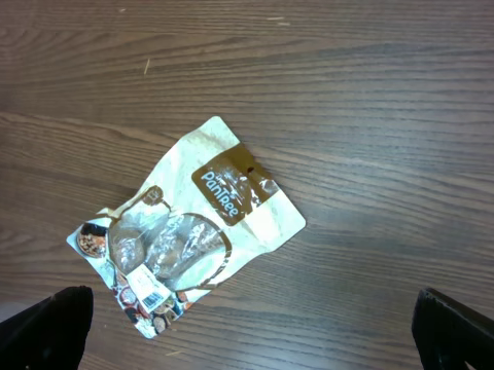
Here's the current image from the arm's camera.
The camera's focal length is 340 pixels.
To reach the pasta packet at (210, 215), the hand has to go left.
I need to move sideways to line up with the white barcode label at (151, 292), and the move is 11 centimetres left.
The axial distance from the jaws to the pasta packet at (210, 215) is 23 centimetres.
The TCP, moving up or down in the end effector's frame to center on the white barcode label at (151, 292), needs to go 19 centimetres down.
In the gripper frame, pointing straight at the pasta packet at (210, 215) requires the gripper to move down.
